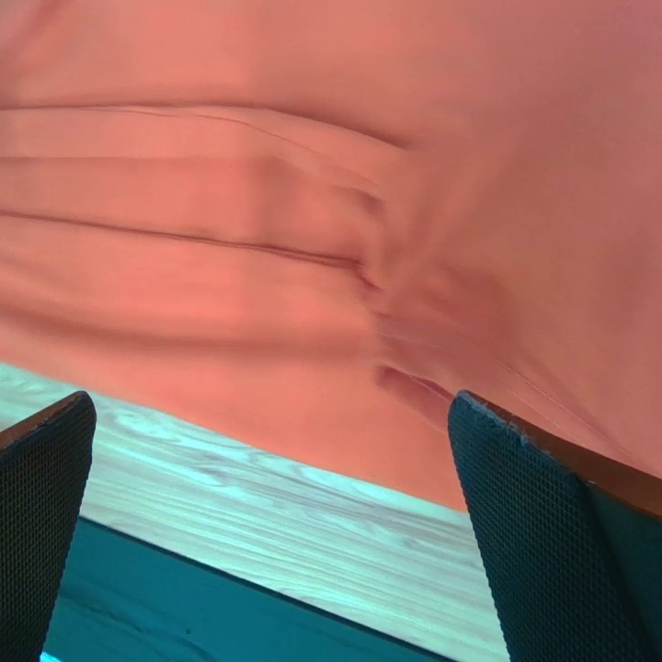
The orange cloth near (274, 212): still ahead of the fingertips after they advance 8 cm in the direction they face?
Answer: Yep
